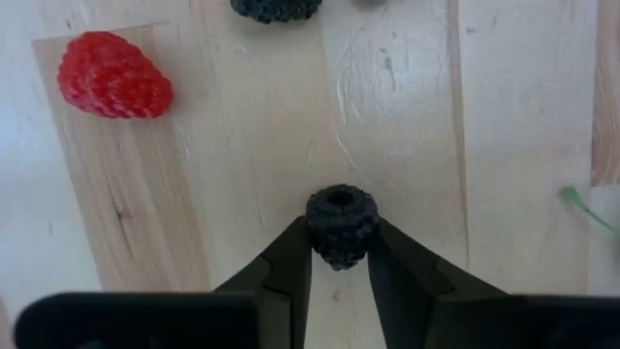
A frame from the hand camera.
Input: i need the depth for the blackberry
(in m) Tell me briefly.
Output: About 0.085 metres from the camera.
Input: The blackberry — how wide is it in reality? (in m) Answer in a sentence.
Output: It's about 0.020 metres across.
Input: Give the 3D distance separating the raspberry seen at (114,75) and the blackberry seen at (341,225). (in m) Tell me briefly.
Output: Straight line: 0.071 metres.
